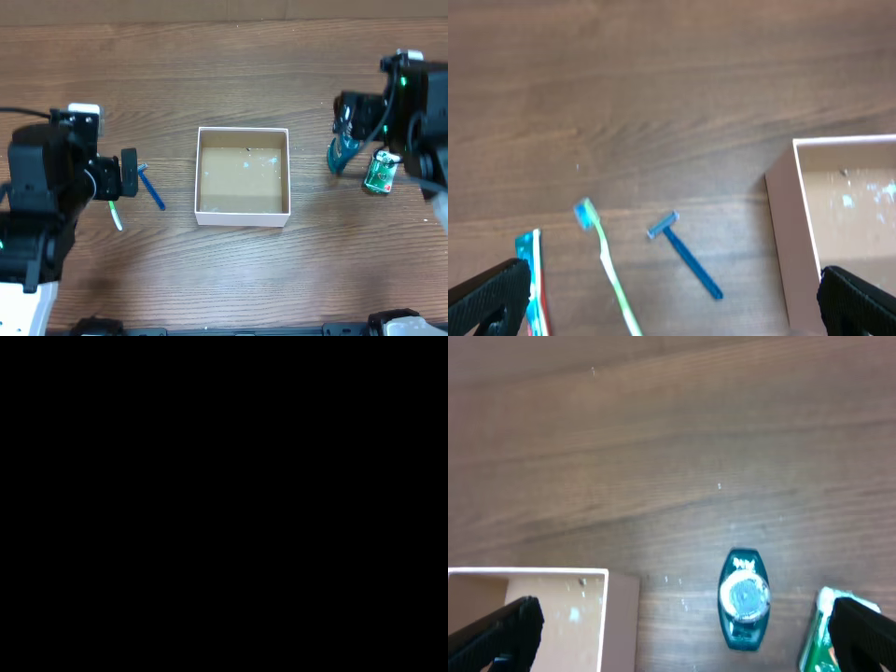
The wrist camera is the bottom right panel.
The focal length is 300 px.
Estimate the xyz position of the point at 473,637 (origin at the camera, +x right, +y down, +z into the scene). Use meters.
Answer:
(-0.044, 0.030, 0.069)

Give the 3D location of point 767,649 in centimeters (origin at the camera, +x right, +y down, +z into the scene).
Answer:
(10.4, 15.7, 32.4)

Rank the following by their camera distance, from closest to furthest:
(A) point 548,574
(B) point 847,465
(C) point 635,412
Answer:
(A) point 548,574 < (B) point 847,465 < (C) point 635,412

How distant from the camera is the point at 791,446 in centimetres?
39.1

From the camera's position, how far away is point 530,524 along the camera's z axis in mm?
434

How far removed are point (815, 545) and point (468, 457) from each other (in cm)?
53.6

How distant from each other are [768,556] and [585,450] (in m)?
0.299

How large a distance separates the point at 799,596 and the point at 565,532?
12.06 inches

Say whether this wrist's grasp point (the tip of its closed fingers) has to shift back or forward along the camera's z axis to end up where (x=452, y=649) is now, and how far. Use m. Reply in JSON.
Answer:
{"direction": "back", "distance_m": 0.032}

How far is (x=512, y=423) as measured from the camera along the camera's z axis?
1.650 ft

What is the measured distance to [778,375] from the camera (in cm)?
42.9

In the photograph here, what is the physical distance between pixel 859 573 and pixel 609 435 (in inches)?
14.71

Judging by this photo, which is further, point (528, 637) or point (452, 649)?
point (528, 637)

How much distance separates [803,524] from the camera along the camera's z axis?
0.357m

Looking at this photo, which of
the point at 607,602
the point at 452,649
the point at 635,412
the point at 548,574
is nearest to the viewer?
the point at 452,649

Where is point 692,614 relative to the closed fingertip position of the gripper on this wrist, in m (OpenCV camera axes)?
(0.021, 0.094, 0.256)

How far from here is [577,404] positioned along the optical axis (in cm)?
48.7

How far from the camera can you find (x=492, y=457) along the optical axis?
488 mm

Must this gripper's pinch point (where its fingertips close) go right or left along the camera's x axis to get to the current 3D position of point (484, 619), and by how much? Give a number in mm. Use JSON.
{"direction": "left", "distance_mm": 50}

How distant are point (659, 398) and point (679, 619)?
1.030ft

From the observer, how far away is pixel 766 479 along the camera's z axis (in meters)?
0.384

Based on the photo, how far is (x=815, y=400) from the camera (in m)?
0.405

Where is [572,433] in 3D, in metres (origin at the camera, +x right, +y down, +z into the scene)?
(-0.153, -0.109, 0.471)

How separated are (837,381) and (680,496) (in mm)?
269

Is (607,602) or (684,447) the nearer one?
(607,602)

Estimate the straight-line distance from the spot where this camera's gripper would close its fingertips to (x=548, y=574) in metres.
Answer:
0.265
